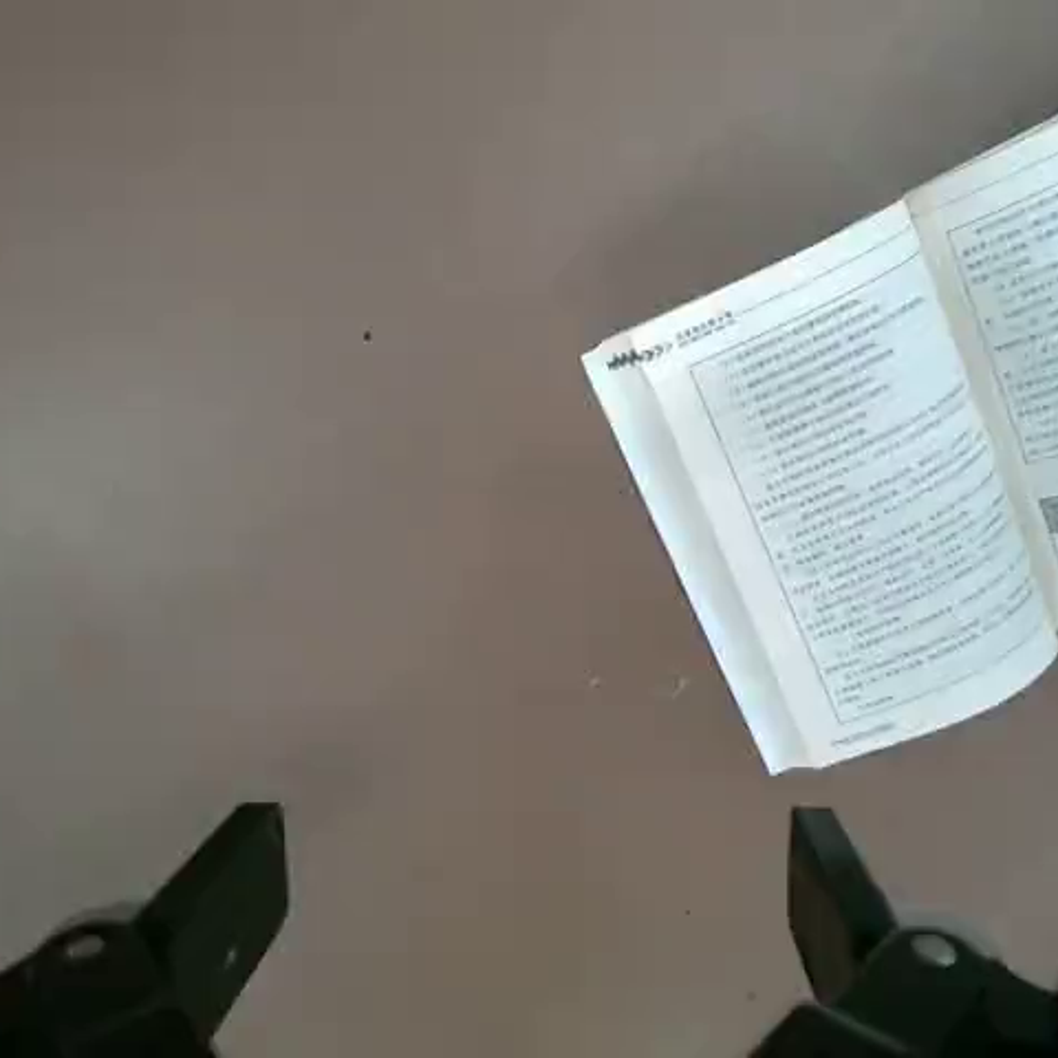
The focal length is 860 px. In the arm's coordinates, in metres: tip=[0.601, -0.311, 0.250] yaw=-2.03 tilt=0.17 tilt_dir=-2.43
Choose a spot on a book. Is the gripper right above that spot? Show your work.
Book: pixel (984, 428)
Going straight down, the gripper lands at: (493, 547)
Offset right in the image ≈ 0.231 m
Offset up in the image ≈ 0.053 m
Image right, in the arm's axes = (cos(yaw), sin(yaw)) = (cos(-2.03), sin(-2.03)) = (-0.443, -0.896)
Image up, in the arm's axes = (-sin(yaw), cos(yaw)) = (0.896, -0.443)
Move = offset right · image right + offset up · image up = 0.231 · (-0.443, -0.896) + 0.053 · (0.896, -0.443) = (-0.055, -0.230) m
Target = tip + move = (0.601, -0.311) + (-0.055, -0.230) = (0.546, -0.541) m
Distance to move = √((-0.055)² + (-0.230)²) = 0.236 m
Lined up (within 0.02 m)? 0.236 ≥ 0.02, so no
